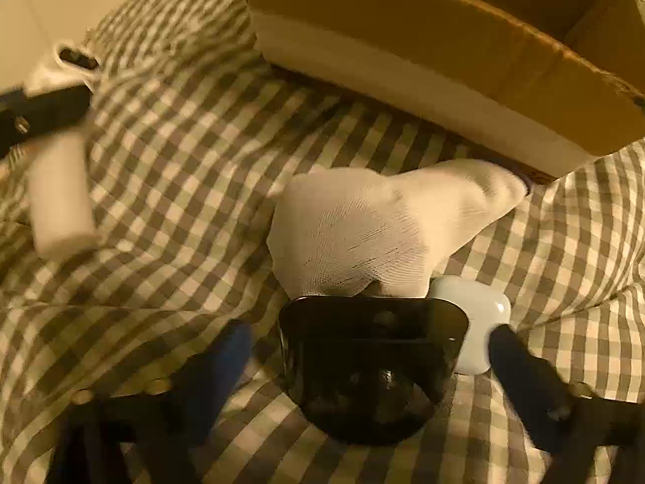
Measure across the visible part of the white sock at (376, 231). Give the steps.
Physical size ~ 10.3 cm
Endpoints: (268, 236), (487, 226)
Size in pixels = sqrt((487 - 268)**2 + (236 - 226)**2) = 219 px
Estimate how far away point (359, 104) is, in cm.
18.1
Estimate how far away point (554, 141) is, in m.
0.13
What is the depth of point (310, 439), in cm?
9.5
